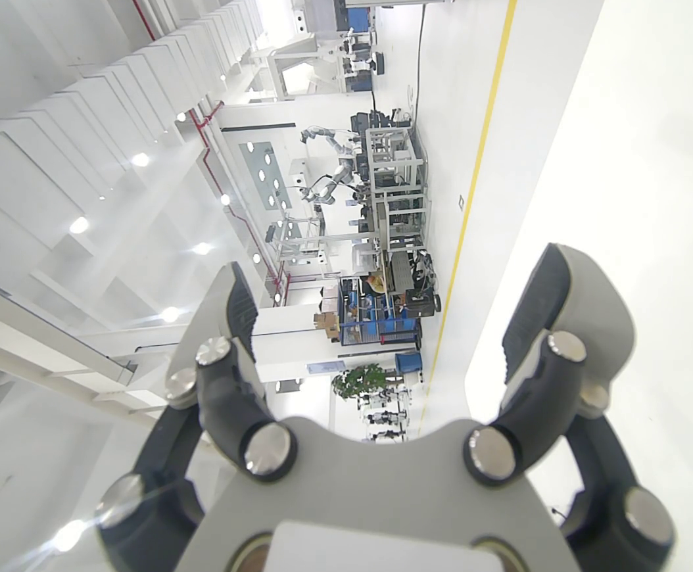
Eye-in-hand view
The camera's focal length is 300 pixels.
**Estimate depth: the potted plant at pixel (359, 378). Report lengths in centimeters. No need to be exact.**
631

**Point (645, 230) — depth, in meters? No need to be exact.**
0.21

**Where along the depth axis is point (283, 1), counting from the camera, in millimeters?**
5334

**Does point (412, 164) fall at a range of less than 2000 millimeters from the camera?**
No

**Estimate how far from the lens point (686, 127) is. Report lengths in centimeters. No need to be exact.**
16

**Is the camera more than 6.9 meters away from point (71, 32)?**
No

